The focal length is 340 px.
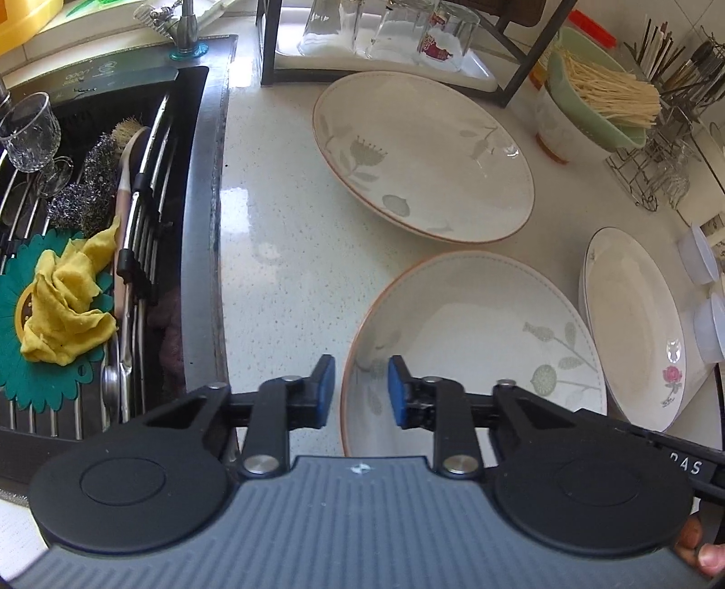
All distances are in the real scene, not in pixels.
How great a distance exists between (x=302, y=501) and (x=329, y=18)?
0.39 metres

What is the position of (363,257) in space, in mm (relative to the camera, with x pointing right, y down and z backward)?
(0, -18, -221)

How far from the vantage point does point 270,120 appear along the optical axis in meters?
0.25

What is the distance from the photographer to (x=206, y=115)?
0.24m

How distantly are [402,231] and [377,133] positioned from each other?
9.8cm

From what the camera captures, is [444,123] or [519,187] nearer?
[519,187]

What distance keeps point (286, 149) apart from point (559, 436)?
248 millimetres

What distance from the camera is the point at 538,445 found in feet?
0.20

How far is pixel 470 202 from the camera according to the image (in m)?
0.26

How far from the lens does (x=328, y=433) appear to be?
0.17 meters

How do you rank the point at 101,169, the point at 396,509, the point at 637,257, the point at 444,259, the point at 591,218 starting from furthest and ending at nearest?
the point at 591,218 > the point at 637,257 > the point at 101,169 > the point at 444,259 > the point at 396,509

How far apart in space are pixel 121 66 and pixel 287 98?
217 mm

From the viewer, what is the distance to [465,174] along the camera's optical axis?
0.28m

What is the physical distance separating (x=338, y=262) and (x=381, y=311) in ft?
0.19

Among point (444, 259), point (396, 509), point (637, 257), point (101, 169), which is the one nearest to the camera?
point (396, 509)

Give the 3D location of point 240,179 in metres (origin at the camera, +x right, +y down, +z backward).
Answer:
(-0.086, -0.074, -0.221)

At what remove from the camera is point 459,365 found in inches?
7.68

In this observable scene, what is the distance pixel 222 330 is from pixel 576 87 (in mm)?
383

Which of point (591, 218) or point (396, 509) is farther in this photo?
point (591, 218)

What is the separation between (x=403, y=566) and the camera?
36mm

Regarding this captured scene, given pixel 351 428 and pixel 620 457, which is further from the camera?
pixel 351 428

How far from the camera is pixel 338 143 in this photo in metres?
0.24

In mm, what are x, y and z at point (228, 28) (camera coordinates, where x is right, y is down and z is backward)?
(-165, -316, -305)
